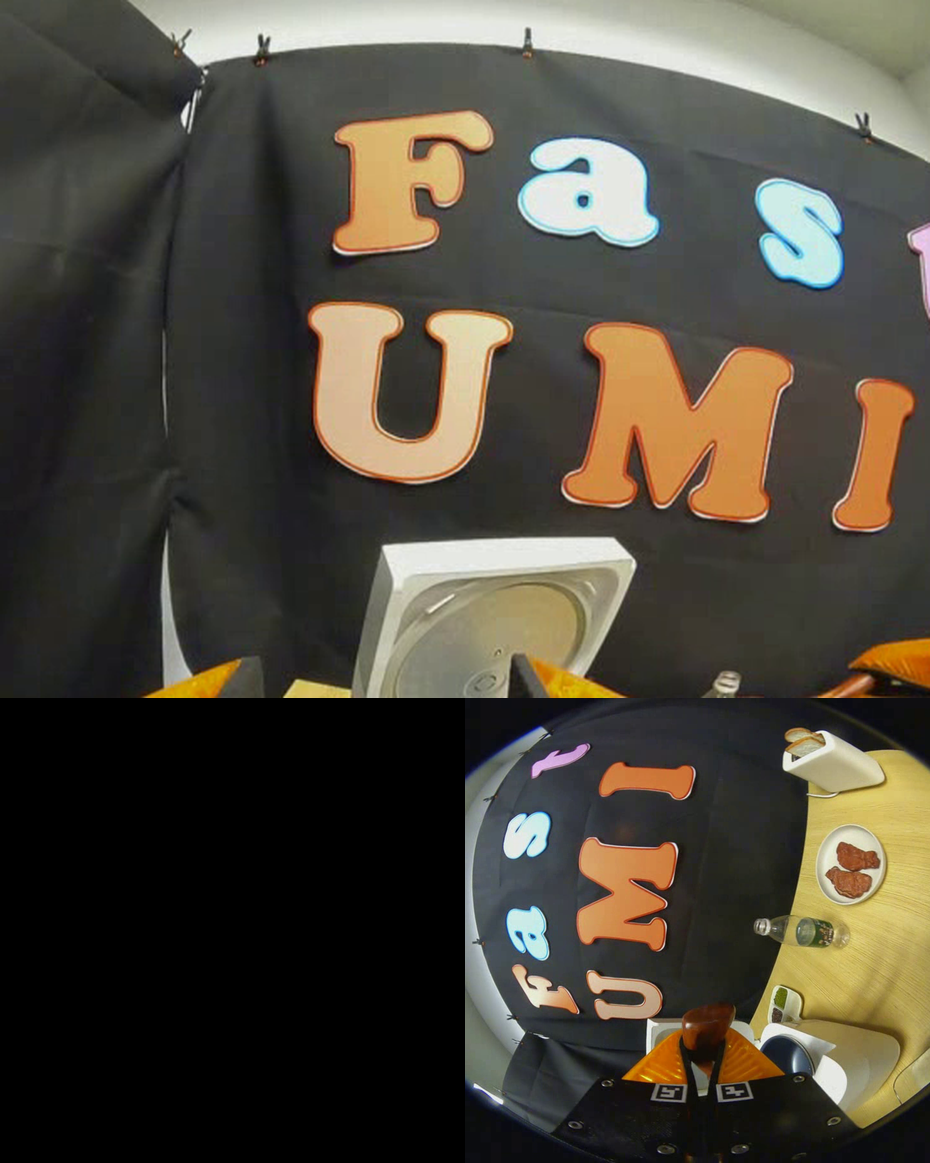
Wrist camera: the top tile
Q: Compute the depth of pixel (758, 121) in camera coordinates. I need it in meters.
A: about 0.875 m
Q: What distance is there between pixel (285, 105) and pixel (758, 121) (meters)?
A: about 0.928 m
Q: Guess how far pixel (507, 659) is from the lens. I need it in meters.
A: about 0.373 m
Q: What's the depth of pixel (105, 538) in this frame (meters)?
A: about 0.639 m
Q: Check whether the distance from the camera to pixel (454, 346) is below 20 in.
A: no
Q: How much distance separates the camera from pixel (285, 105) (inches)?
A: about 36.9 in
